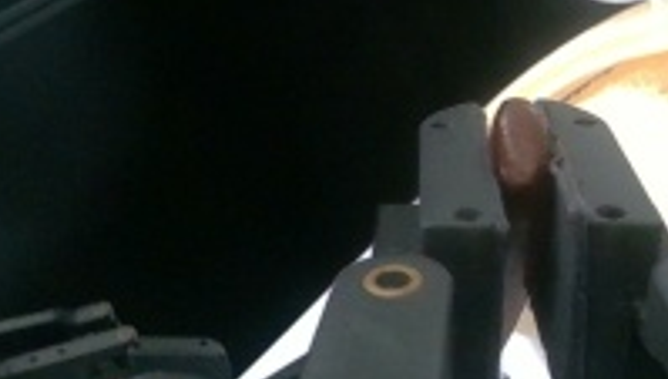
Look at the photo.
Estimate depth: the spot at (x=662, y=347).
~66 millimeters.

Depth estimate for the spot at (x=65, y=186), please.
~1133 millimeters.

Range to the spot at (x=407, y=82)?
~1443 millimeters.

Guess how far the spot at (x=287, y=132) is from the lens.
~1313 millimeters.

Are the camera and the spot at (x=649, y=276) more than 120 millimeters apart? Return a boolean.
False

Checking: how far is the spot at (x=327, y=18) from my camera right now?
~1354 millimeters.

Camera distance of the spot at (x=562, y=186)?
~84 millimeters.

